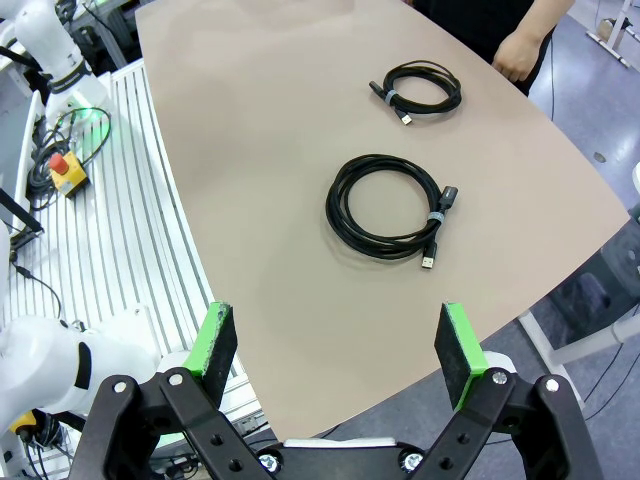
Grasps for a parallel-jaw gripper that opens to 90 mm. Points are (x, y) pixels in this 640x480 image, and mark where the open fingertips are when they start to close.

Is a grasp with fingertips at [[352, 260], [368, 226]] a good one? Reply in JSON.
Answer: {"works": true}

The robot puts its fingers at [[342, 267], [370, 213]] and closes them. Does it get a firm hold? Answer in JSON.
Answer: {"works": true}

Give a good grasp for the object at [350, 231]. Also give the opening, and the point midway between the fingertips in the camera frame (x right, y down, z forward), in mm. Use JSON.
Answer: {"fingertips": [[419, 217], [448, 228]], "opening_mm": 39, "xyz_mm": [140, -31, 435]}

